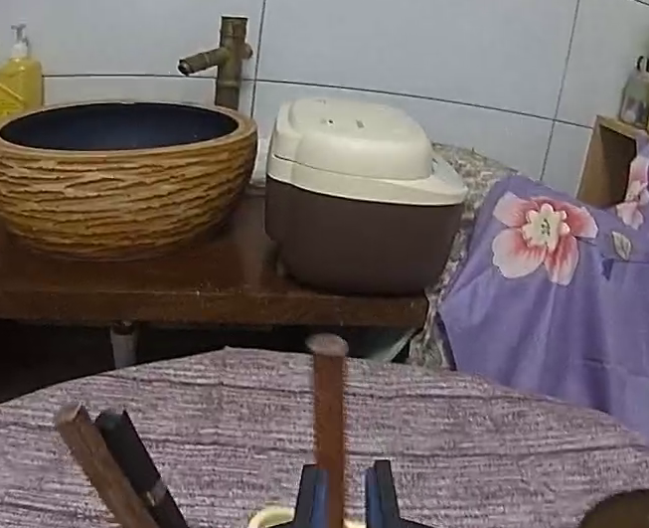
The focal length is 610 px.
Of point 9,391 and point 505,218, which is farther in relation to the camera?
point 9,391

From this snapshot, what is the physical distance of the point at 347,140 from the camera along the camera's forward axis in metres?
0.62

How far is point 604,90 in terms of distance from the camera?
3.752 feet

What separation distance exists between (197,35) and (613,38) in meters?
0.82

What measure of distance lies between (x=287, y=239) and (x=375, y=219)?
4.23 inches

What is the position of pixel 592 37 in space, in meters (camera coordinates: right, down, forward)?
(0.534, -0.471, 1.093)

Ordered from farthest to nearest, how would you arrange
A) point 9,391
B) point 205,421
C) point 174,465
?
point 9,391 → point 205,421 → point 174,465

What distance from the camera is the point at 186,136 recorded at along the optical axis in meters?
0.92

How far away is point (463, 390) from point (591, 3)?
92.7cm

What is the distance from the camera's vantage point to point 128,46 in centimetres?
97.4

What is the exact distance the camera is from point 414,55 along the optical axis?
1.07 m

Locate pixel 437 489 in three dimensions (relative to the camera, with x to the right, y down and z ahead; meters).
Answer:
(0.082, 0.163, 0.418)

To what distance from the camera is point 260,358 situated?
1.810 ft

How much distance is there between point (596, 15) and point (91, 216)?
1014mm

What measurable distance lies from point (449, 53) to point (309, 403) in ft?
2.65

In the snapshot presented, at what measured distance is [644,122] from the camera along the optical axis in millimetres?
1067

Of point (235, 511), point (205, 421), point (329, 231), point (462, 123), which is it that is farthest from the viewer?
point (462, 123)

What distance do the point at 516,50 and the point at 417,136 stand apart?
558 millimetres

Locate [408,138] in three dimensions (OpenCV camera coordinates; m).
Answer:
(0.091, -0.138, 0.655)

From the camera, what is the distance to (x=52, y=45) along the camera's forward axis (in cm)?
94.6

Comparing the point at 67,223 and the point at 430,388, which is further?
the point at 67,223

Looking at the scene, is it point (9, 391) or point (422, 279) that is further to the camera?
point (9, 391)

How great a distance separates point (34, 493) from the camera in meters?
0.36
